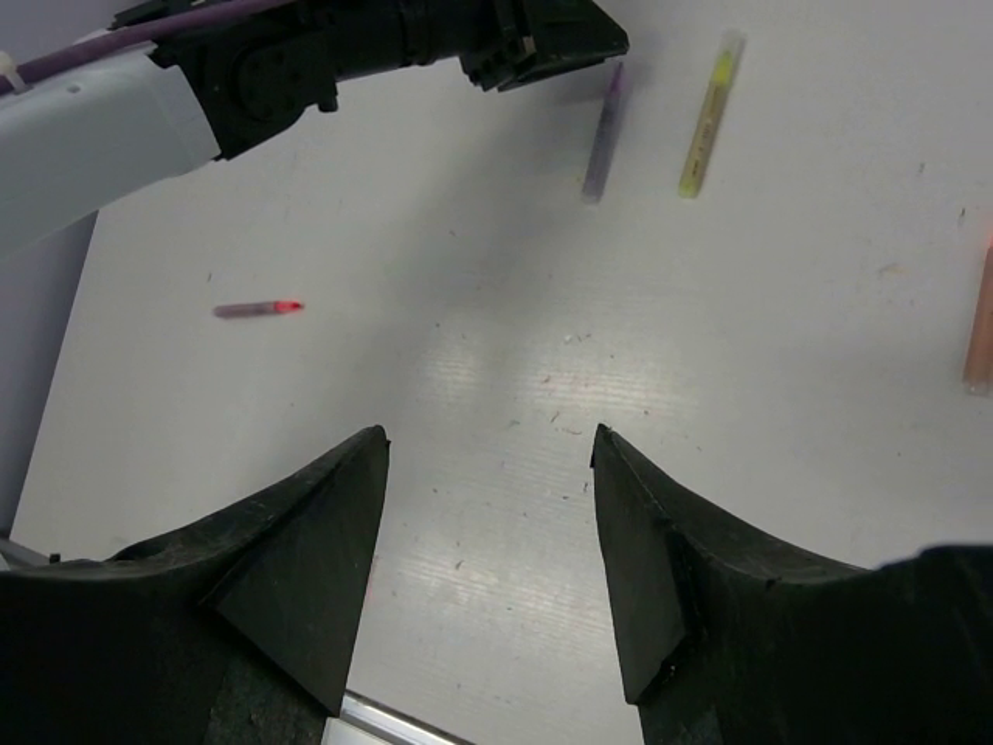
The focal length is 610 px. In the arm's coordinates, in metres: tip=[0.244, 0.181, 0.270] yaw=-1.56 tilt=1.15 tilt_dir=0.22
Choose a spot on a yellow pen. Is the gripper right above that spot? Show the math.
Yellow pen: pixel (733, 42)
Going straight down, the gripper lands at: (689, 485)
Offset right in the picture ≈ 0.052 m
Offset up in the picture ≈ 0.301 m
Picture right, in the arm's axes = (cos(yaw), sin(yaw)) = (cos(-1.56), sin(-1.56)) = (0.011, -1.000)
Picture up, in the arm's axes = (-sin(yaw), cos(yaw)) = (1.000, 0.011)
Move = offset right * picture right + offset up * picture up = 0.052 * (0.011, -1.000) + 0.301 * (1.000, 0.011) = (0.302, -0.049) m
Target = tip + move = (0.244, 0.181) + (0.302, -0.049) = (0.546, 0.132) m
Length of the move = sqrt(0.302^2 + (-0.049)^2) = 0.306 m
Lined up (within 0.02 m)? 0.306 >= 0.02, so no
